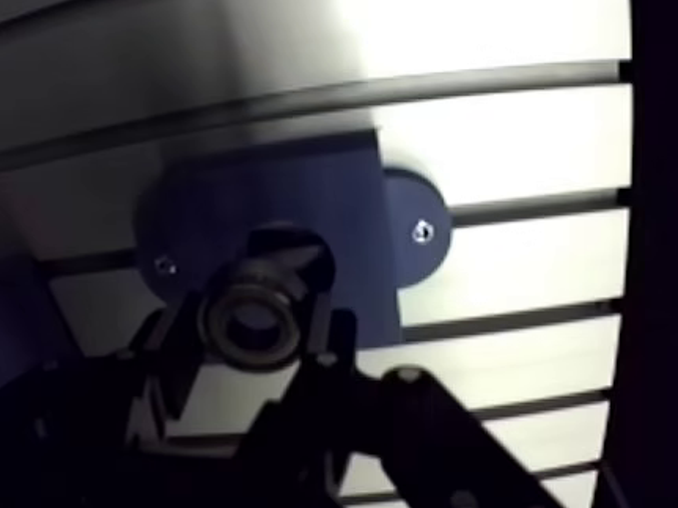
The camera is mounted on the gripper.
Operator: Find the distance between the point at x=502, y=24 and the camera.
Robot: The camera depth at the point at x=502, y=24 is 19.0cm.
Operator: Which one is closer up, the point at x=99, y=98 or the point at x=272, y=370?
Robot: Of the point at x=99, y=98 and the point at x=272, y=370, the one in front from the camera's view is the point at x=272, y=370.
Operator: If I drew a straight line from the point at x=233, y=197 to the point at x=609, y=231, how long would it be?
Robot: As the crow flies, the point at x=233, y=197 to the point at x=609, y=231 is 14.5cm.
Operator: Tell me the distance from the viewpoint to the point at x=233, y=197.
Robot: The range from the camera to the point at x=233, y=197 is 19.4cm.
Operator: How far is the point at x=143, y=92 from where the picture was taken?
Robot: The z-distance from the camera to the point at x=143, y=92 is 20.3cm.
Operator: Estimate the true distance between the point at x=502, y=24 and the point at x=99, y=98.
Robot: The distance separating the point at x=502, y=24 and the point at x=99, y=98 is roughly 14.5cm.
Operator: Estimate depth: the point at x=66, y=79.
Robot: Along the camera's viewing axis, the point at x=66, y=79 is 20.0cm out.
